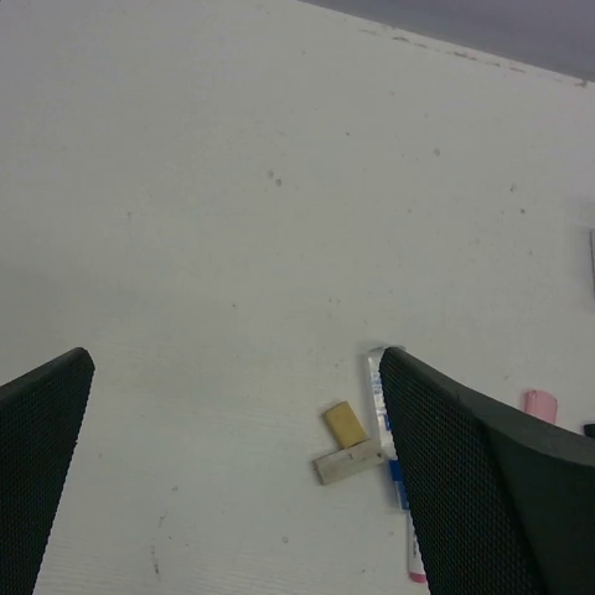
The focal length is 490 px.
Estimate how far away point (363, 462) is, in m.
0.383
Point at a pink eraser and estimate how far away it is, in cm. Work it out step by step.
Position in the image: (539, 403)
Endpoints: (523, 404), (557, 408)
Size in pixels = sqrt((557 - 523)^2 + (408 - 404)^2) = 34 px
Physical size: about 3.0 cm
Depth = focal length * physical size / size in pixels = 490 * 3.0 / 34 = 43.2 cm
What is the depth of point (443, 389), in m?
0.107
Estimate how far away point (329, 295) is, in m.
0.436
